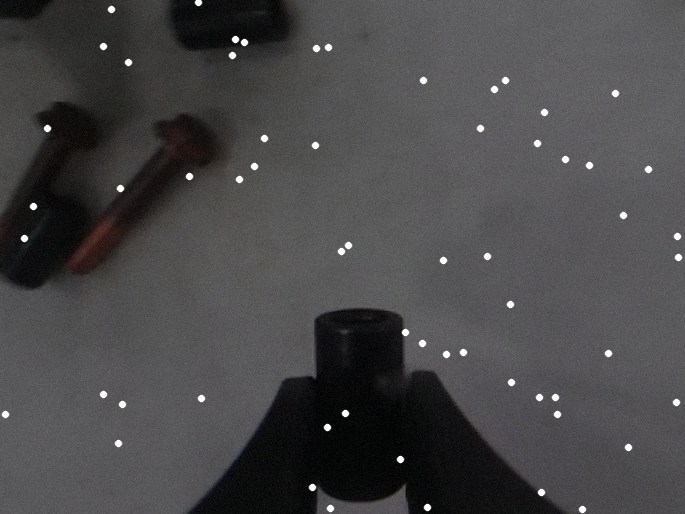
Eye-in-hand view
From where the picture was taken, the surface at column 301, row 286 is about 7.6 inches away.
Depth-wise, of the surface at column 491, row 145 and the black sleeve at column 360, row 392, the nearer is the black sleeve at column 360, row 392.
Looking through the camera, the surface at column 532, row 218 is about 6.8 inches away.
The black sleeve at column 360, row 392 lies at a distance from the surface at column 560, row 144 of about 4.1 inches.
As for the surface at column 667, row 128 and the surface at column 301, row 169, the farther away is the surface at column 301, row 169.
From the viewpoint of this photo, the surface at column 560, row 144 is 6.7 inches away.
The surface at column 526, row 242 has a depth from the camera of 6.8 inches.
